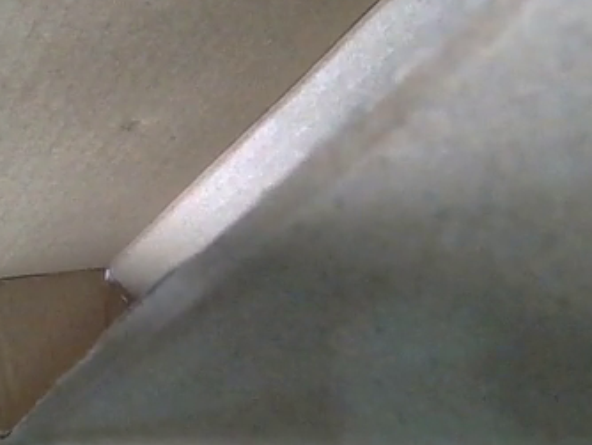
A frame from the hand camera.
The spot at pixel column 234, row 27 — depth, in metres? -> 0.109 metres
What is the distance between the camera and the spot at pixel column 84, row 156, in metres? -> 0.124 metres
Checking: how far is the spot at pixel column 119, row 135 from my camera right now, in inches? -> 4.9 inches
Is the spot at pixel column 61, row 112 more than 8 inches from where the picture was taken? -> no
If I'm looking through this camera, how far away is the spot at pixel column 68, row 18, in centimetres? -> 9.0 centimetres
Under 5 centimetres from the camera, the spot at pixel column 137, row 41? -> no
